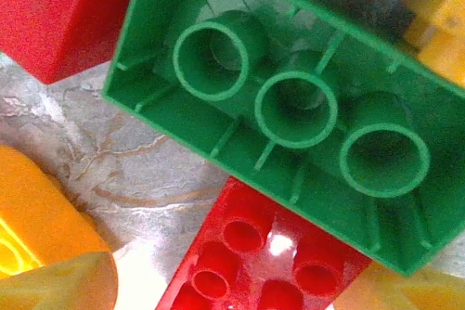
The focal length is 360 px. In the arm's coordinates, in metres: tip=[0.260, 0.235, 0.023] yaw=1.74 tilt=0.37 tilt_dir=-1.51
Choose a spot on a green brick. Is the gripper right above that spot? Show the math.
Green brick: at (310, 122)
Going straight down, the gripper lands at: (222, 268)
Error right in the image ≈ 0.020 m
Error up in the image ≈ 0.045 m
Image right, in the arm's axes = (cos(yaw), sin(yaw)) = (cos(1.74), sin(1.74)) = (-0.168, 0.986)
Image up, in the arm's axes = (-sin(yaw), cos(yaw)) = (-0.986, -0.168)
Move = error right × image right + error up × image up = 0.020 × (-0.168, 0.986) + 0.045 × (-0.986, -0.168) = (-0.048, 0.012) m
Target = tip + move = (0.260, 0.235) + (-0.048, 0.012) = (0.212, 0.247) m
Distance to move = √((-0.048)² + 0.012²) = 0.049 m
Lined up (within 0.02 m)? 0.049 ≥ 0.02, so no
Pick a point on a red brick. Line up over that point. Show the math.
Red brick: at (245, 289)
Going straight down, the gripper lands at: (222, 268)
Error right in the image ≈ 0.009 m
Error up in the image ≈ 0.006 m, ignoring height (the point only appears below the landing spot because of the viewpoint)
Image right, in the arm's axes = (cos(yaw), sin(yaw)) = (cos(1.74), sin(1.74)) = (-0.168, 0.986)
Image up, in the arm's axes = (-sin(yaw), cos(yaw)) = (-0.986, -0.168)
Move = error right × image right + error up × image up = 0.009 × (-0.168, 0.986) + 0.006 × (-0.986, -0.168) = (-0.007, 0.008) m
Target = tip + move = (0.260, 0.235) + (-0.007, 0.008) = (0.253, 0.243) m
Distance to move = √((-0.007)² + 0.008²) = 0.011 m
Lined up before the move (within 0.02 m)? 0.011 < 0.02, so yes
